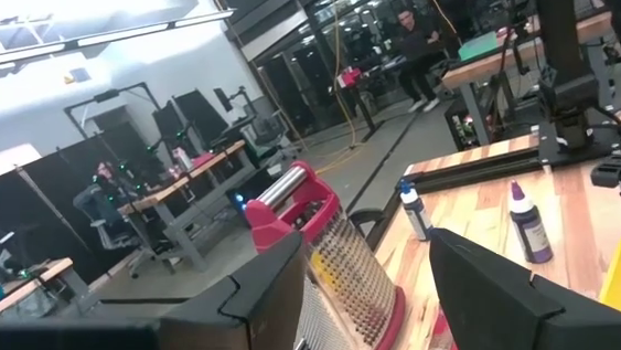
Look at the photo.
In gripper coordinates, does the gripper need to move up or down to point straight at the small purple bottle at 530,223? Down
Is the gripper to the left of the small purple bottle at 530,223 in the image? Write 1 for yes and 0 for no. 1
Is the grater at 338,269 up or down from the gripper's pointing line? Down
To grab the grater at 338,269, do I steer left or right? Left
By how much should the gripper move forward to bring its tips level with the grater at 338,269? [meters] About 0.270 m
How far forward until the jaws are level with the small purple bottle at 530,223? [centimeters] About 31.9 cm
